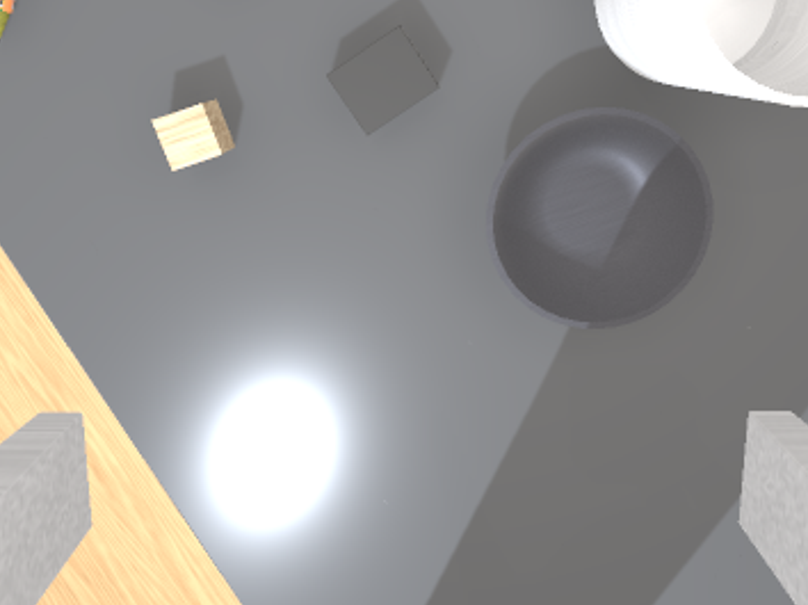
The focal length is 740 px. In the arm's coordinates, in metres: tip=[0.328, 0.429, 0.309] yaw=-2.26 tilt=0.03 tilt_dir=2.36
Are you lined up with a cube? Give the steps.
Cube: pixel (192, 135)
Spot straight below the gripper: (420, 162)
Gap right in the picture ≈ -0.095 m
Gap up in the picture ≈ 0.015 m
Picture right, in the arm's axes = (cos(yaw), sin(yaw)) = (cos(-2.26), sin(-2.26)) = (-0.636, -0.772)
Picture up, in the arm's axes = (-sin(yaw), cos(yaw)) = (0.772, -0.636)
Move = gap right · picture right + gap up · picture up = -0.095 · (-0.636, -0.772) + 0.015 · (0.772, -0.636) = (0.072, 0.064) m
Goal = tip + move = (0.328, 0.429) + (0.072, 0.064) = (0.400, 0.493) m
Length of the move = √(0.072² + 0.064²) = 0.096 m
Lined up (within 0.02 m)? 0.096 ≥ 0.02, so no
